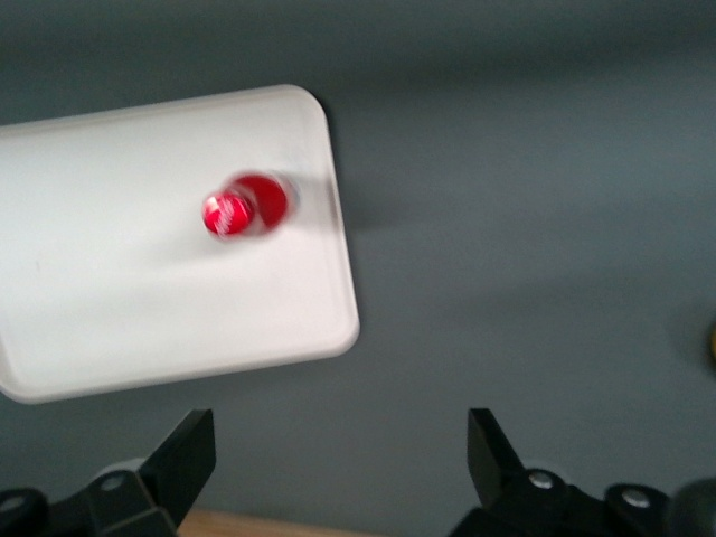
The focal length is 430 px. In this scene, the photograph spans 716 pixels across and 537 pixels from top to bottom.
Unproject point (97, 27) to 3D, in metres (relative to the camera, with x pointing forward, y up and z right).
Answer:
(0.381, 0.216, -0.237)

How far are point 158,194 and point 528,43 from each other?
384mm

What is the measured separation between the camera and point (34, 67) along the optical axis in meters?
0.385

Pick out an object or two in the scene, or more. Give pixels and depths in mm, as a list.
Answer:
- tray (113,290): 431 mm
- bottle (241,206): 255 mm

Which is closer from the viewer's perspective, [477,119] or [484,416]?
[484,416]

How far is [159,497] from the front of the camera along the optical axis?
10.7cm

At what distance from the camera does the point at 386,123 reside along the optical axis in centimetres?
41.6

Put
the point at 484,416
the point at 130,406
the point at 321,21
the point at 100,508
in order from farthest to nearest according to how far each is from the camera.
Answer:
the point at 130,406 → the point at 321,21 → the point at 484,416 → the point at 100,508

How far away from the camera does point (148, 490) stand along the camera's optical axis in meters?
0.104

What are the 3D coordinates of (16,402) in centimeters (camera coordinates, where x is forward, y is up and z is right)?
(44.9, -14.0, -36.5)

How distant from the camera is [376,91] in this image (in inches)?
16.10

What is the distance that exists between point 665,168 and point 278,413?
486mm

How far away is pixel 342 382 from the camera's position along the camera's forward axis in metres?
0.469

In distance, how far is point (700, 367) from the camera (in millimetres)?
497

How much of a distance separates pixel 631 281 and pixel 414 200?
0.258 m

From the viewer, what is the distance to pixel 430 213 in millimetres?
437

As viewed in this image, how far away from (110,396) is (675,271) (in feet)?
2.055

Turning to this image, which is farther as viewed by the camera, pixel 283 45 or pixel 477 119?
pixel 477 119
